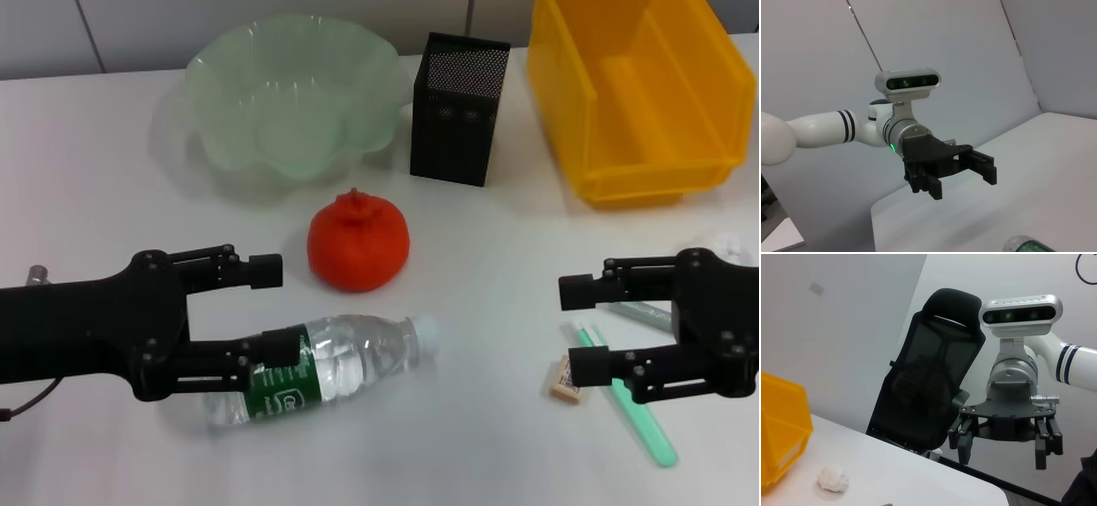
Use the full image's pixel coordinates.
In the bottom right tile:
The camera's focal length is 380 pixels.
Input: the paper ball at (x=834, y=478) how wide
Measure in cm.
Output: 4.5 centimetres
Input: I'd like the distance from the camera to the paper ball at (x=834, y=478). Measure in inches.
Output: 21.9 inches
